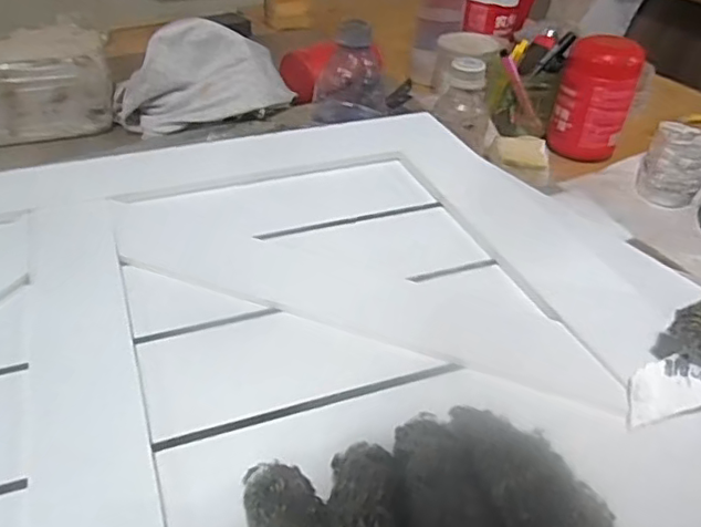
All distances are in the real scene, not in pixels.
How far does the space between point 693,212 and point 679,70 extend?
1029 millimetres

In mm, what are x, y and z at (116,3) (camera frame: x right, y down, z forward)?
(-468, -518, 1229)

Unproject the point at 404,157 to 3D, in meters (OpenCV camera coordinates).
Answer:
(0.029, -0.058, 0.349)

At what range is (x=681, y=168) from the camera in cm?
68.9

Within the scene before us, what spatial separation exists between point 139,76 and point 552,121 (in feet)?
1.671

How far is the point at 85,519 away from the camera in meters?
0.171

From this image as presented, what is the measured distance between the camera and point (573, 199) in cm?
68.3

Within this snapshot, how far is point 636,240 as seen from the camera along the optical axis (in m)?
0.647

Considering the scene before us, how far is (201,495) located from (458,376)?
3.78 inches

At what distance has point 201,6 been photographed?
1.236m

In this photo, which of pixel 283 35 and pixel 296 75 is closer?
pixel 296 75

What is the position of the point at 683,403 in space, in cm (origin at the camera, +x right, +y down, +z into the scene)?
(10.7, 4.5, 20.7)

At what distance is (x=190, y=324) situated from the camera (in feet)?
0.778

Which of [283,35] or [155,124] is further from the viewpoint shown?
[283,35]

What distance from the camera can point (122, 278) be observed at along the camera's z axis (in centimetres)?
25.6

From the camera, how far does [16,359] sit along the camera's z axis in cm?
21.9

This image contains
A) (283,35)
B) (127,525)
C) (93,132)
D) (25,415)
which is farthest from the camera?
(283,35)

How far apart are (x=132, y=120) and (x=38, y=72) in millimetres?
116

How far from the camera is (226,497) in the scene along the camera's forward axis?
179mm

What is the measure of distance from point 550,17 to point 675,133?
14.50 inches

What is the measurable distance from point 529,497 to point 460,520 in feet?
0.052

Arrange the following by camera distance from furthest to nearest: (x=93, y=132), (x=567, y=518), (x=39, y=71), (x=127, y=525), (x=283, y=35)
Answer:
(x=283, y=35) > (x=93, y=132) > (x=39, y=71) > (x=127, y=525) > (x=567, y=518)

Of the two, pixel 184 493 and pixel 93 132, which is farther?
pixel 93 132
